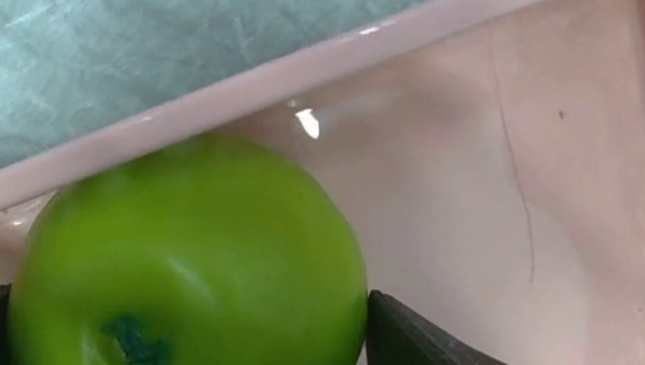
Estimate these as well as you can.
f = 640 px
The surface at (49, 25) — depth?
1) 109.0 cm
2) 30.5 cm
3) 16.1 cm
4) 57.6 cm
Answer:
3
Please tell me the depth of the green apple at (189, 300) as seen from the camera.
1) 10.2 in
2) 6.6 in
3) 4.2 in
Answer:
3
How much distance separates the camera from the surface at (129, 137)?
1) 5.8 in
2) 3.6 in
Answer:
2
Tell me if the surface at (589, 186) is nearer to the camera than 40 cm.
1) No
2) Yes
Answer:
2
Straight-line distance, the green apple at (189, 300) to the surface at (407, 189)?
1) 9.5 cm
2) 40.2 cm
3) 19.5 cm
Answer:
1
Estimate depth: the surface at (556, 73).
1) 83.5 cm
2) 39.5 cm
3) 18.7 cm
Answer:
3
